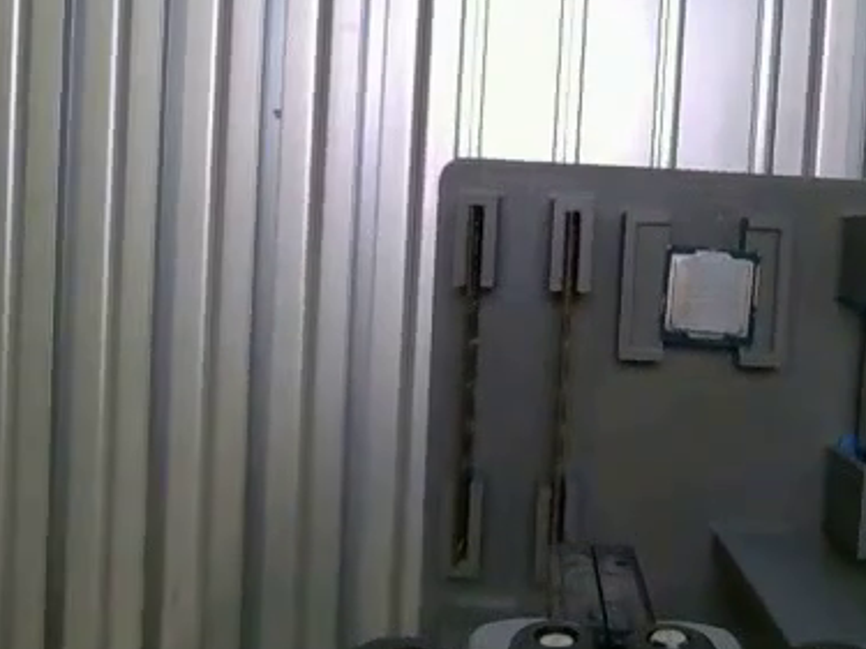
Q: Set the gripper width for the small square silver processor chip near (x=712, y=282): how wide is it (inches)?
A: 1.3
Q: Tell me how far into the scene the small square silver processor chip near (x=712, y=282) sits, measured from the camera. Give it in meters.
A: 0.350
